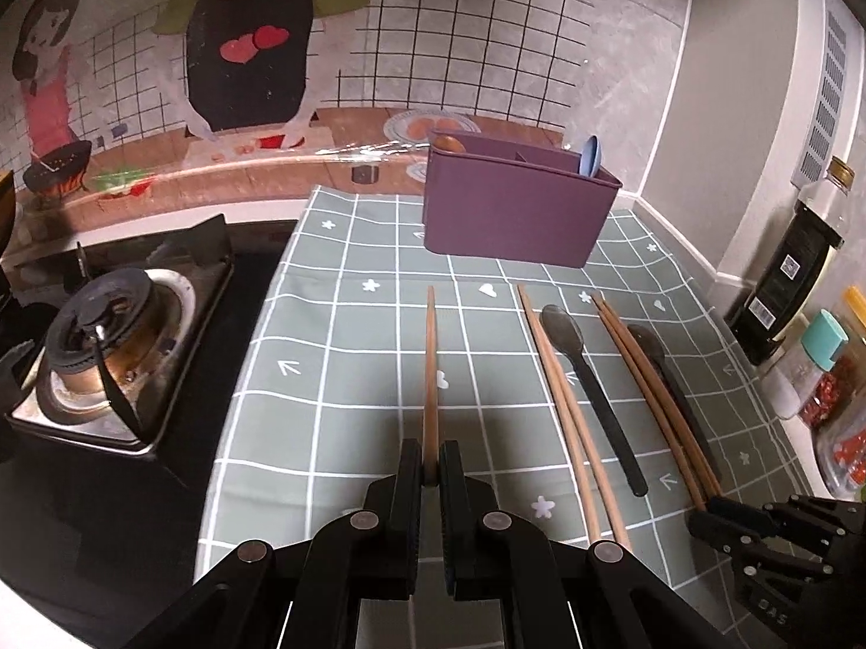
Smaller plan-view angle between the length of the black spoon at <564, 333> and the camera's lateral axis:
76°
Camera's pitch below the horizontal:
42°
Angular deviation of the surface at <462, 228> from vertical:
1°
